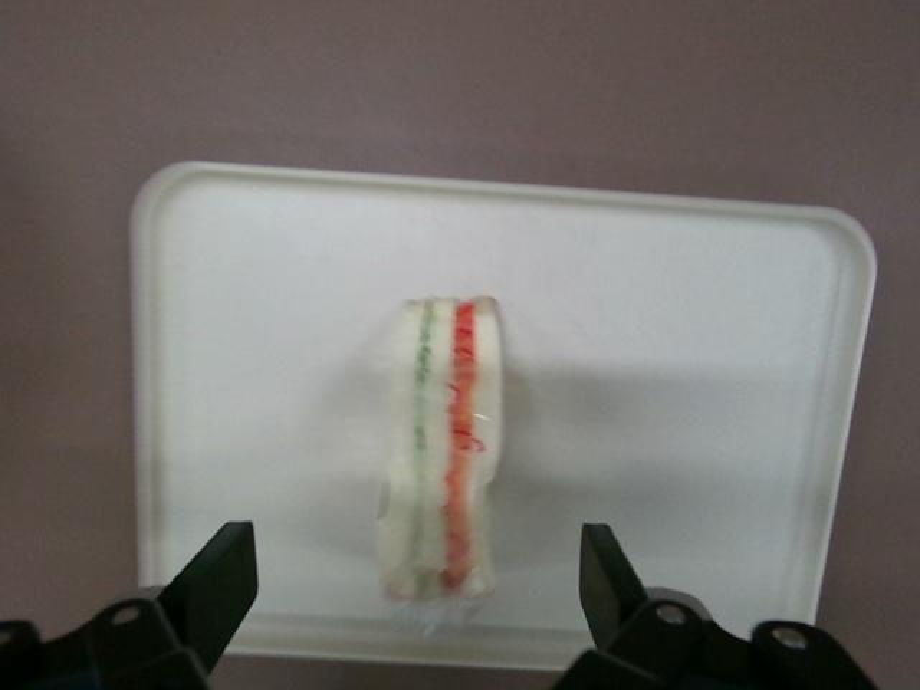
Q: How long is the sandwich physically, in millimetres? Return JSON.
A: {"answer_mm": 151}
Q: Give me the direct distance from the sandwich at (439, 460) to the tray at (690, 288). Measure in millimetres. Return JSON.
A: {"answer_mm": 162}
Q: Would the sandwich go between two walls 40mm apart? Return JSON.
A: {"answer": false}
